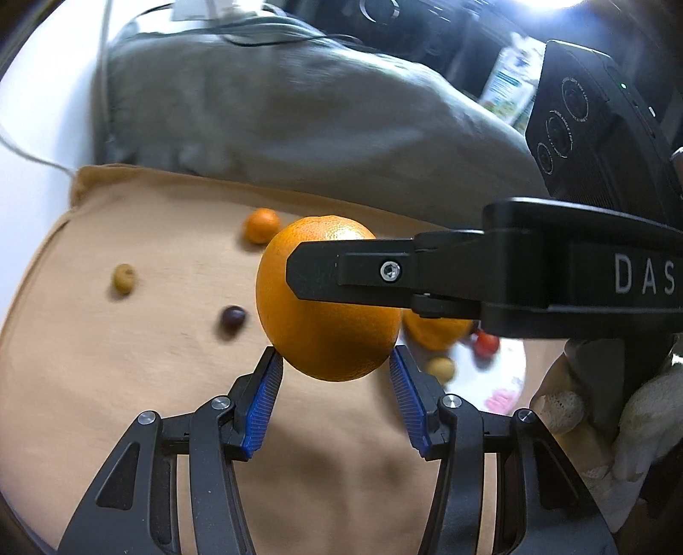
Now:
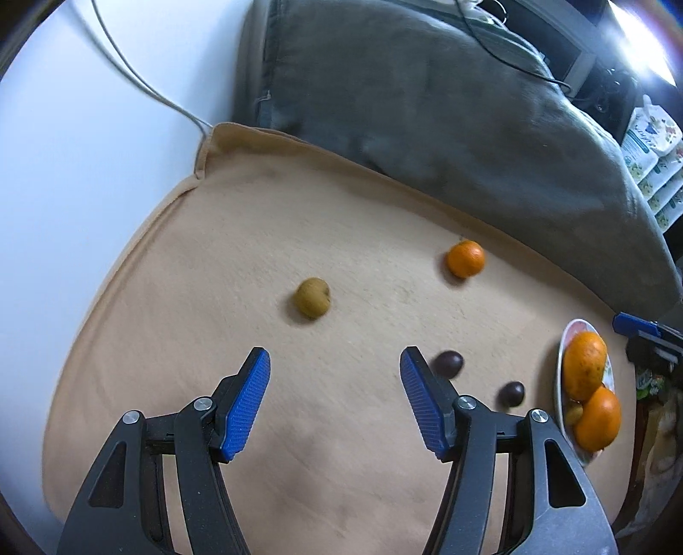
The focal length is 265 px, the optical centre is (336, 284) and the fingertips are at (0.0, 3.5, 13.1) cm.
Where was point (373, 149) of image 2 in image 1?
[186, 157]
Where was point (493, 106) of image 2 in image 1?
[258, 86]
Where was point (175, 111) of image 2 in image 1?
[49, 165]
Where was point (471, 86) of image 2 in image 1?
[237, 78]
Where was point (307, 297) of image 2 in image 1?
[117, 279]
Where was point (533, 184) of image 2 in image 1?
[324, 138]
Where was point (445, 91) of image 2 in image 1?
[220, 91]
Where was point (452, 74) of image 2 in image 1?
[222, 75]
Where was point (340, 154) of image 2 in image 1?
[162, 169]
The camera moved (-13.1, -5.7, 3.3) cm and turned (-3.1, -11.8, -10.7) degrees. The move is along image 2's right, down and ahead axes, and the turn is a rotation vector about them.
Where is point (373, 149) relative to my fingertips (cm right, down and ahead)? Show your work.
Match in image 1: (186, 157)
Lens distortion: too large to triangulate
Depth by eye ≈ 24.2 cm
Right of the camera ≈ 3.7 cm
Down from the camera ≈ -13.7 cm
From the fingertips = (right, down, depth) - fingertips = (3.7, -13.7, 24.2) - (0.0, 3.5, 13.1) = (3.7, -17.2, 11.1) cm
Is that point where the fingertips would close? no
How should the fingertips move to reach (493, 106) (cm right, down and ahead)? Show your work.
Match in image 1: (258, 86)
Lens distortion: too large to triangulate
Depth by eye ≈ 15.5 cm
Right of the camera ≈ 13.2 cm
Down from the camera ≈ -14.9 cm
From the fingertips = (right, down, depth) - fingertips = (13.2, -14.9, 15.5) - (0.0, 3.5, 13.1) = (13.2, -18.4, 2.4) cm
Is that point where the fingertips would close? no
